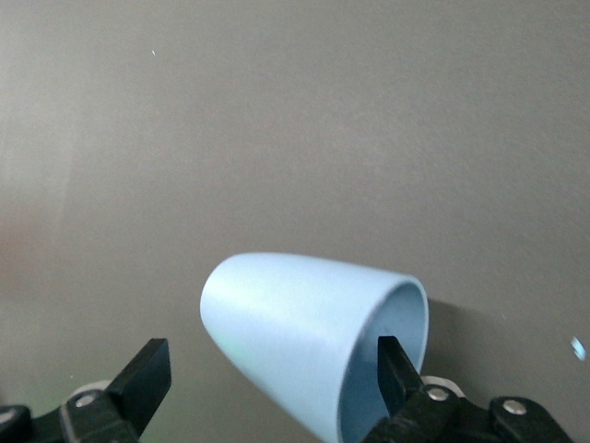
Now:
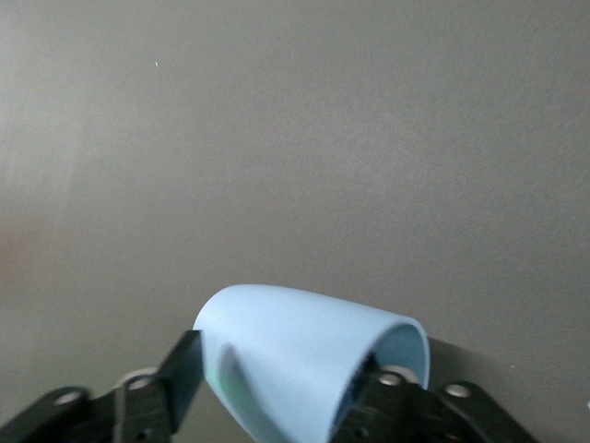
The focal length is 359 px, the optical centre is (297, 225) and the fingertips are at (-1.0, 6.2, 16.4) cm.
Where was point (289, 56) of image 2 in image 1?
[284, 39]
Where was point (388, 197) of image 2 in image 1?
[384, 168]
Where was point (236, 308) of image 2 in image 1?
[243, 273]
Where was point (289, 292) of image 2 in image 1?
[293, 258]
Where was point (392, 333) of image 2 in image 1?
[394, 293]
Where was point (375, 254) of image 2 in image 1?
[373, 222]
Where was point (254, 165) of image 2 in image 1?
[254, 145]
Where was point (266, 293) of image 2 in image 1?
[271, 259]
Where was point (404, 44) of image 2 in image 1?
[396, 22]
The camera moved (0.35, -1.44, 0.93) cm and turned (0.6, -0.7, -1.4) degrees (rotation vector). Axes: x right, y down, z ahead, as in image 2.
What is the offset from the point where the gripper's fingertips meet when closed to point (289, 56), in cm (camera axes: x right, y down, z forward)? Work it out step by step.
Match in image 1: (284, 39)
Lens distortion: small, but the point shifts too little to triangulate reliably
Depth ≈ 25.6 cm
Right of the camera = (x - centre x) * depth / focal length = (289 - 297) * 25.6 / 359 = -0.6 cm
Down from the camera = (y - centre y) * depth / focal length = (56 - 225) * 25.6 / 359 = -12.1 cm
From the fingertips = (right, down, depth) - fingertips = (-0.6, -12.1, 25.6) - (-1.0, 6.2, 16.4) = (0.4, -18.3, 9.2) cm
If I closed now, would that point be between the fingertips? no
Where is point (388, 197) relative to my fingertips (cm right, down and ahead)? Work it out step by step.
Match in image 1: (384, 168)
Lens distortion: small
With the camera's turn undone = (384, 168) rotated by (-0.6, 0.7, 1.4) degrees = (390, 174)
Disparity in y = 174 - 197 = -23 px
Pixels from centre = 174 - 225 = -51 px
Depth = (focal length * move down - pixels from centre * move ahead) / disparity = (359 * (-1.44) - (-51) * 0.93) / (-23) = (-516.96 - (-47.43)) / (-23) = -469.53 / (-23) = 20.4 cm
Right of the camera = (x - centre x) * depth / focal length = (388 - 297) * 20.4 / 359 = 5.2 cm
Down from the camera = (y - centre y) * depth / focal length = (197 - 225) * 20.4 / 359 = -1.6 cm
From the fingertips = (right, down, depth) - fingertips = (5.2, -1.6, 20.4) - (-1.0, 6.2, 16.4) = (6.2, -7.8, 4.0) cm
If I closed now, would that point be between the fingertips? no
